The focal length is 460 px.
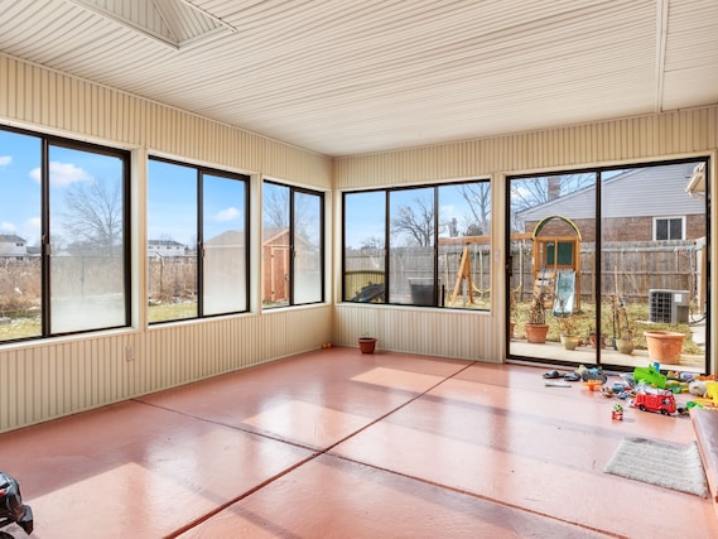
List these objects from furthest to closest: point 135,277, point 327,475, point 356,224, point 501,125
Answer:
point 356,224 > point 501,125 > point 135,277 > point 327,475

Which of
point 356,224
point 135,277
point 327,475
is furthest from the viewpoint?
point 356,224

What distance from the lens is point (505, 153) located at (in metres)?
6.10

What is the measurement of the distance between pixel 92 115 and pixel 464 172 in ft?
14.7

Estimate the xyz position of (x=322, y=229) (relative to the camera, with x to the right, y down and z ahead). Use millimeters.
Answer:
(-600, -662, 7505)

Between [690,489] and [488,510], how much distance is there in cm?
128

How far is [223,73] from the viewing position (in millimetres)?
4067

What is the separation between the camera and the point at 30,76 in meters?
3.78

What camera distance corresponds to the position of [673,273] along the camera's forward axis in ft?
19.0

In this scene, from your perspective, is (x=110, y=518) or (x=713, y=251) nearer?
(x=110, y=518)

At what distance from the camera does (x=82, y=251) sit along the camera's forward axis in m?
4.35

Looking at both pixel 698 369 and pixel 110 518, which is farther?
pixel 698 369

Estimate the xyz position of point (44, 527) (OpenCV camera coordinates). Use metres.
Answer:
(-1.62, 1.32, 2.34)

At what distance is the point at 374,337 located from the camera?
7.14 meters

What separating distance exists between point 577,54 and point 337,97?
86.8 inches

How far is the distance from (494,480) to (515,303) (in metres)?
3.90

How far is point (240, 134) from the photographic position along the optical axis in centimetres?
577

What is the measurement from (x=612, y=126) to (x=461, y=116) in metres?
1.83

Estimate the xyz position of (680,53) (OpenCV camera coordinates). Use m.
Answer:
(2.55, -1.71, 3.66)

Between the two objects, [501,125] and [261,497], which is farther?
[501,125]

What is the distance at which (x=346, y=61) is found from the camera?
3806 millimetres

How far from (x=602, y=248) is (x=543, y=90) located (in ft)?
7.76

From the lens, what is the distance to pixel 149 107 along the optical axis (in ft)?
15.4
